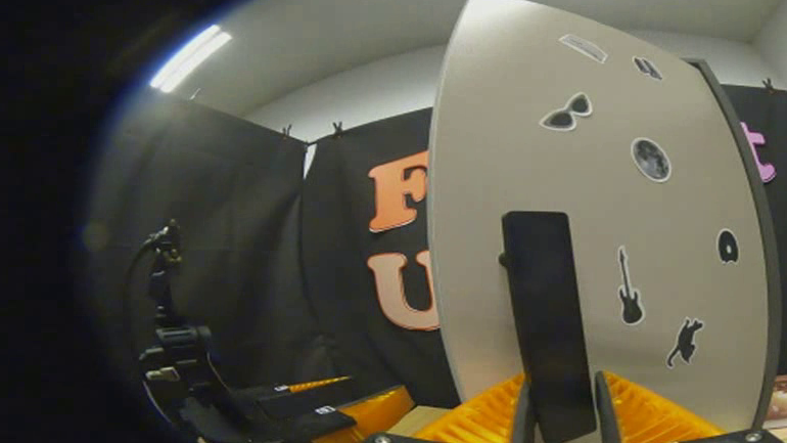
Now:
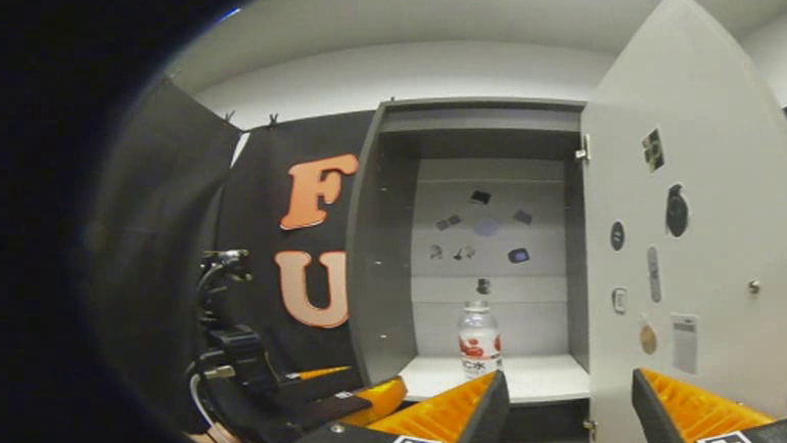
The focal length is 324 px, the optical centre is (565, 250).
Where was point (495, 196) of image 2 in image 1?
hidden
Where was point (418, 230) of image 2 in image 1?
hidden
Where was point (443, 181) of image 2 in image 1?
hidden
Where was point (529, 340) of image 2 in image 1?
hidden
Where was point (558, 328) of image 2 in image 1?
hidden
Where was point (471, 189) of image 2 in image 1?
hidden
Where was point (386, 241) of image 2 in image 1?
hidden
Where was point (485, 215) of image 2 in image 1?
hidden
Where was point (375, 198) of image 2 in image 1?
hidden
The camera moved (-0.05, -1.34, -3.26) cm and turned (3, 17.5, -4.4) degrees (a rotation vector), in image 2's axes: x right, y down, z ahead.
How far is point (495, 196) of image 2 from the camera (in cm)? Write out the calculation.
In image 1: hidden, so can't triangulate
Depth ≈ 78.6 cm
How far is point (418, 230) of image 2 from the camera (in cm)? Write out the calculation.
In image 1: hidden, so can't triangulate
Depth ≈ 73.7 cm
